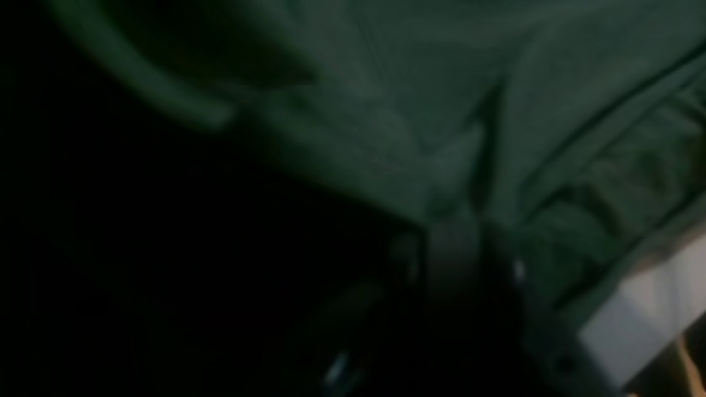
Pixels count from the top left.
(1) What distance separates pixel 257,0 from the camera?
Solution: 23.9 cm
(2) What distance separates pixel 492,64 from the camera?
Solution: 29.3 cm
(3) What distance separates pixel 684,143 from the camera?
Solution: 29.9 cm
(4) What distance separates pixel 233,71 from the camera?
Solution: 23.8 cm
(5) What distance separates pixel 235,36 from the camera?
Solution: 23.8 cm
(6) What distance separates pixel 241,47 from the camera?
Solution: 23.8 cm
